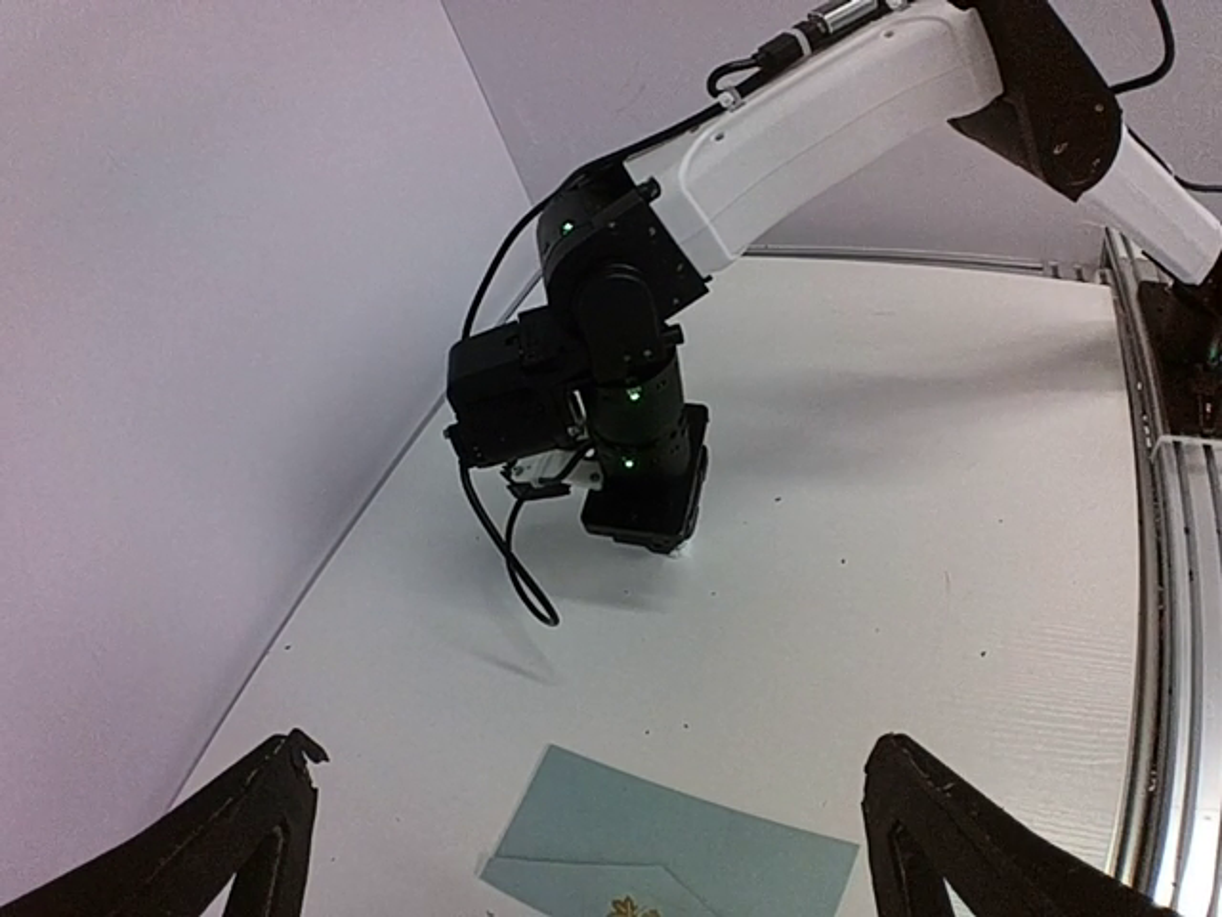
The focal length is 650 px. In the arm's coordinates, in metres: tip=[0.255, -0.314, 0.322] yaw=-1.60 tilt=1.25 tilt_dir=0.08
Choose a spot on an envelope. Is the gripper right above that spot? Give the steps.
Envelope: at (669, 849)
Spot straight below the gripper: (766, 909)
Offset right in the picture ≈ -0.056 m
Offset up in the picture ≈ 0.046 m
Picture right, in the arm's axes = (cos(yaw), sin(yaw)) = (cos(-1.60), sin(-1.60)) = (-0.029, -1.000)
Picture up, in the arm's axes = (-sin(yaw), cos(yaw)) = (1.000, -0.029)
Move = offset right × picture right + offset up × picture up = -0.056 × (-0.029, -1.000) + 0.046 × (1.000, -0.029) = (0.048, 0.055) m
Target = tip + move = (0.255, -0.314) + (0.048, 0.055) = (0.303, -0.259) m
Length of the move = √(0.048² + 0.055²) = 0.073 m
Lined up (within 0.02 m)? 0.073 ≥ 0.02, so no
